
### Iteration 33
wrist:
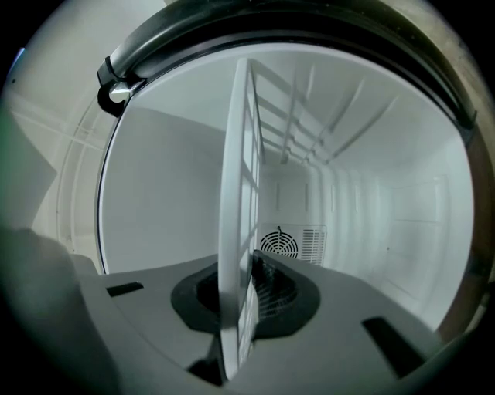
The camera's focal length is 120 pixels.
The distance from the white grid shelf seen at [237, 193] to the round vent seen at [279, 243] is 0.20 m.
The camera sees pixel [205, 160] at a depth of 0.19 m.

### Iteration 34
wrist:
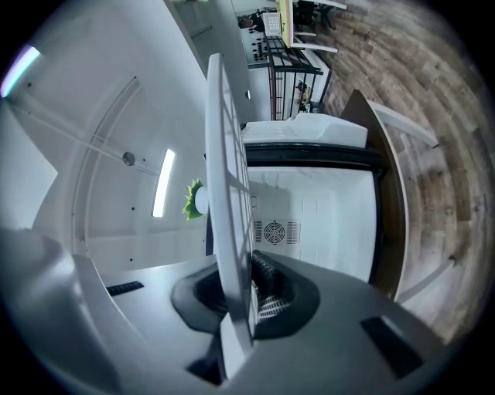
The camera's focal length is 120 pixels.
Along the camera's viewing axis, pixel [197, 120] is 2.62 m out.
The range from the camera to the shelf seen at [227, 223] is 0.06 m.
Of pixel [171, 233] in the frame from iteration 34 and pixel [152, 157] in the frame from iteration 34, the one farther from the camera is pixel [171, 233] in the frame from iteration 34.
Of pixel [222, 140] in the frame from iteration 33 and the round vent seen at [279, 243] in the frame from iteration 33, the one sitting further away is the round vent seen at [279, 243] in the frame from iteration 33.
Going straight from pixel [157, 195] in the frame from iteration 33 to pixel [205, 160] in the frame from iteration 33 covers 0.10 m.
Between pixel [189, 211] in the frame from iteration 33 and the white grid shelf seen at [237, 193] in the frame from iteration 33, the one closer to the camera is the white grid shelf seen at [237, 193] in the frame from iteration 33.
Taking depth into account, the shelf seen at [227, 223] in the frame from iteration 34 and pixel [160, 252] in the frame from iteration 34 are 3.49 m apart.
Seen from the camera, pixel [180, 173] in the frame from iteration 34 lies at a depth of 3.09 m.
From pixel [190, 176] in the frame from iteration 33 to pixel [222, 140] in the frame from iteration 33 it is 0.07 m.
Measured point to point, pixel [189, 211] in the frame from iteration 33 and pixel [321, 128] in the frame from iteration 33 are 0.22 m apart.
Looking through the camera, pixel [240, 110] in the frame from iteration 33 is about 0.06 m away.
